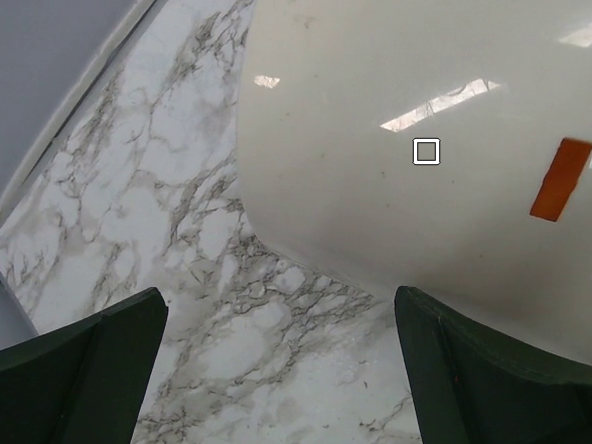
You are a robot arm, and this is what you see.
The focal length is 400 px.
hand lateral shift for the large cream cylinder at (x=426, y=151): Right by 4.6 centimetres.
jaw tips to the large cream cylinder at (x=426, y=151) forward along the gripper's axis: 1.7 centimetres.
